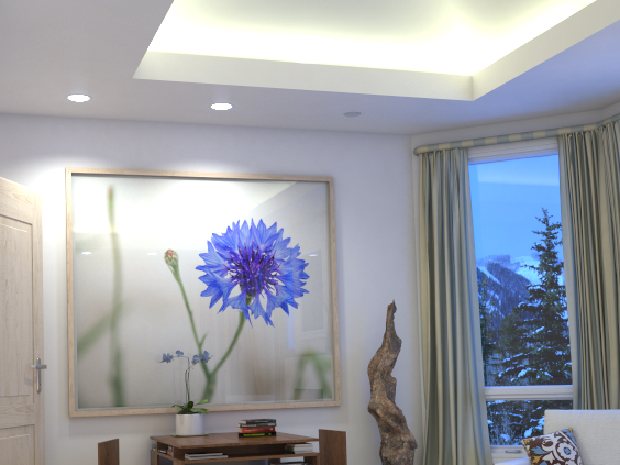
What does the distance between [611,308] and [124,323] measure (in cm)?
289

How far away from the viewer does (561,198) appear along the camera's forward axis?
6.06 meters

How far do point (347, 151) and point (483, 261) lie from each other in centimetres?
113

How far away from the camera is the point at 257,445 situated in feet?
17.0

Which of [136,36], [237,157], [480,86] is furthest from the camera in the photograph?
[237,157]

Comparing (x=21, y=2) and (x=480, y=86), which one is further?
(x=480, y=86)

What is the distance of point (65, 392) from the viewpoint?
18.3 ft

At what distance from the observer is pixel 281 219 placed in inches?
242

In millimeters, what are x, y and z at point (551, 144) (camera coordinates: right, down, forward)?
(1501, -543, 6151)

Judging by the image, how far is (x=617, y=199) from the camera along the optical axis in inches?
228

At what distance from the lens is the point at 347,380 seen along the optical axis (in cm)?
615

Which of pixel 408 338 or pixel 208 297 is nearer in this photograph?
pixel 208 297

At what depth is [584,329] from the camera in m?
5.91

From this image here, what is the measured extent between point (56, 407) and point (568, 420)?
9.43ft

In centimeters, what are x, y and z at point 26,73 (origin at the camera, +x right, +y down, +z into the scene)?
(-143, -80, 496)

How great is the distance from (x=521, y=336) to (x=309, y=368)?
1.36m

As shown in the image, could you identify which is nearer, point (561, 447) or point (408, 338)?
point (561, 447)

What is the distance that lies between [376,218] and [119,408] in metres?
2.06

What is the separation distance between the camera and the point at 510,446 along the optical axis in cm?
605

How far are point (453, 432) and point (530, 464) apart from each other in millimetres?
1088

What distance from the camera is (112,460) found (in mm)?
5279

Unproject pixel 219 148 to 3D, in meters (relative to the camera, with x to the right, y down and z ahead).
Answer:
(-0.56, -0.52, 6.09)

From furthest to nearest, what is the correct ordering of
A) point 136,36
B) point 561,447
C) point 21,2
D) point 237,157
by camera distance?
1. point 237,157
2. point 561,447
3. point 136,36
4. point 21,2
